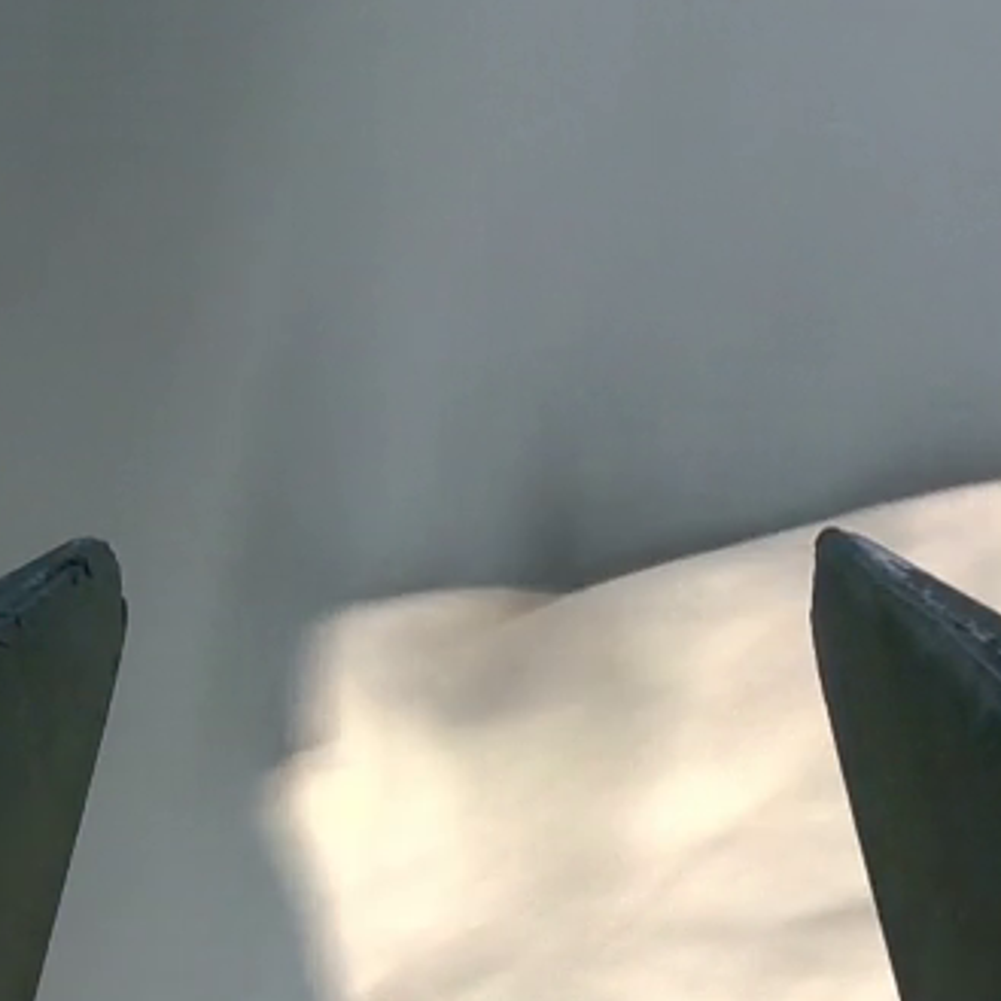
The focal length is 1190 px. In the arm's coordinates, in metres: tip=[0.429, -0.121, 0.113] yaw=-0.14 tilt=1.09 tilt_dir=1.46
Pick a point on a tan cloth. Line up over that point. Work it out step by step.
Tan cloth: pixel (564, 823)
Spot straight below the gripper: (496, 605)
Gap right in the picture ≈ 0.012 m
Gap up in the picture ≈ -0.041 m
Picture right, in the arm's axes = (cos(yaw), sin(yaw)) = (cos(-0.14), sin(-0.14)) = (0.990, -0.140)
Picture up, in the arm's axes = (-sin(yaw), cos(yaw)) = (0.140, 0.990)
Move = gap right × picture right + gap up × picture up = 0.012 × (0.990, -0.140) + (-0.041) × (0.140, 0.990) = (0.006, -0.042) m
Goal = tip + move = (0.429, -0.121) + (0.006, -0.042) = (0.435, -0.163) m
Length of the move = √(0.006² + (-0.042)²) = 0.042 m
Lined up before the move (within 0.02 m)? 0.042 ≥ 0.02, so no
